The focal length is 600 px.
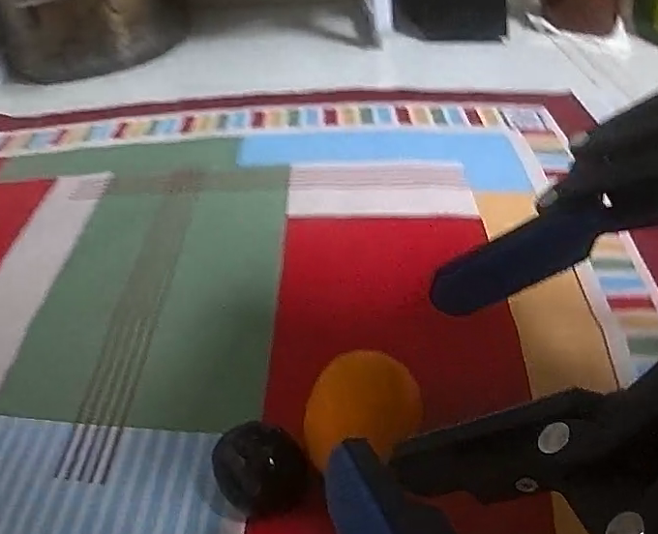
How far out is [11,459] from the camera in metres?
0.184

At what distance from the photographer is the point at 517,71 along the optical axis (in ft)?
1.498

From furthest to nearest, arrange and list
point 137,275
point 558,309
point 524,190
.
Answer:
point 524,190 → point 137,275 → point 558,309

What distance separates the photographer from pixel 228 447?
6.55 inches

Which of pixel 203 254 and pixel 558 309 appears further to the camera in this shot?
pixel 203 254

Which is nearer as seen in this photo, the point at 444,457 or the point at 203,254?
the point at 444,457

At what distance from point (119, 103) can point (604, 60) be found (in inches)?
17.01

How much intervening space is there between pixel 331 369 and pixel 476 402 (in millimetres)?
65

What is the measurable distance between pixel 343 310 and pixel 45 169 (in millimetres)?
234

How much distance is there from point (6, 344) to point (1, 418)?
0.043 metres

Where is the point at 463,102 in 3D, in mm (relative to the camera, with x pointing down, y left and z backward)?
(-115, -100, -407)

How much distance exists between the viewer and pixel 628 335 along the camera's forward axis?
23.0cm

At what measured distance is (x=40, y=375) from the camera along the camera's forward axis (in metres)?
0.216

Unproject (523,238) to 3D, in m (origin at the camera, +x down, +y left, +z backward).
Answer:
(-0.008, -0.056, -0.163)

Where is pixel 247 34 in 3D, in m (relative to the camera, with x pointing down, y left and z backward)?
(-0.230, 0.071, -0.555)

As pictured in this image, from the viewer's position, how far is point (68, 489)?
17.6 centimetres

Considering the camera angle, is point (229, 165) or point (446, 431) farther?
point (229, 165)

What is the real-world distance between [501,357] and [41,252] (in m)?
0.228

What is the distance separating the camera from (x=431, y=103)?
0.404 m

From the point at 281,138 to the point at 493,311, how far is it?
185 millimetres

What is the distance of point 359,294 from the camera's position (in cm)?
25.2

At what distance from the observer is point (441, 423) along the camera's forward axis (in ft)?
0.658

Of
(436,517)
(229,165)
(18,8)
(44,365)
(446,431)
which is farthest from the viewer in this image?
(18,8)
